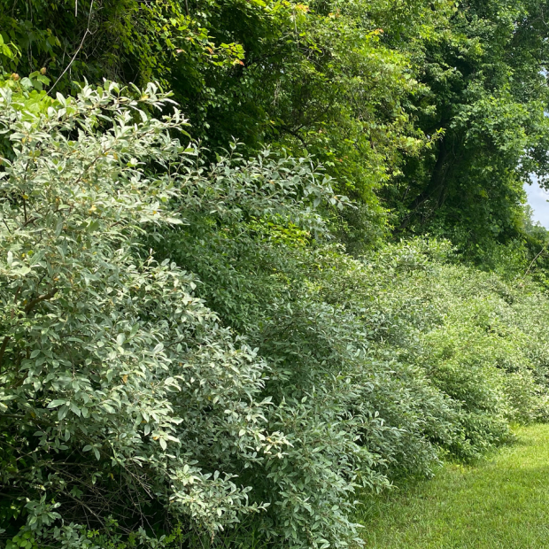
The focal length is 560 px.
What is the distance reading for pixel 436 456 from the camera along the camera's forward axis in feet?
19.1

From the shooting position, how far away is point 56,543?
10.9ft

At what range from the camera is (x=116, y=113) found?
3.06 m

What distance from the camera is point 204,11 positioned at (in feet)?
25.3

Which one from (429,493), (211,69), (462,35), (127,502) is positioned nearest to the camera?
(127,502)

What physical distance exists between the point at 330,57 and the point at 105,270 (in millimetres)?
7456

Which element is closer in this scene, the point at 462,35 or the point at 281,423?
the point at 281,423

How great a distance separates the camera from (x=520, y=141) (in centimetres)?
1729

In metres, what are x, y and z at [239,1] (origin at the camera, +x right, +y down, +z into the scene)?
(-0.49, -3.84, 7.93)

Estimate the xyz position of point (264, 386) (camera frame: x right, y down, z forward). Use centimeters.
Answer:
(-7, 78, 389)

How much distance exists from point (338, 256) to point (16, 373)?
3171 mm

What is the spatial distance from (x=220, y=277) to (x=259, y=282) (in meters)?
0.36

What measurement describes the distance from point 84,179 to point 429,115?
57.2 ft

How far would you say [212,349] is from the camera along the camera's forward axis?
3361 millimetres

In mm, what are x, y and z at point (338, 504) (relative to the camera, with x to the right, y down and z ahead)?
(484, 1727, 4199)

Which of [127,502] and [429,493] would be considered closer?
[127,502]

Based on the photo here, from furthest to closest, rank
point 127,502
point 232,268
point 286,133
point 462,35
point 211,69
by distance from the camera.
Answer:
1. point 462,35
2. point 286,133
3. point 211,69
4. point 232,268
5. point 127,502

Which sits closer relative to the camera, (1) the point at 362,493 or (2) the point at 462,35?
(1) the point at 362,493

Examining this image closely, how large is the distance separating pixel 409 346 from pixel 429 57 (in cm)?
1471

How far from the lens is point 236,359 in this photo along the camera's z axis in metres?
3.31

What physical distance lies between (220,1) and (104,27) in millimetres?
3284

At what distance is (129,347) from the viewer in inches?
115

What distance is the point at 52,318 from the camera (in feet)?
8.32
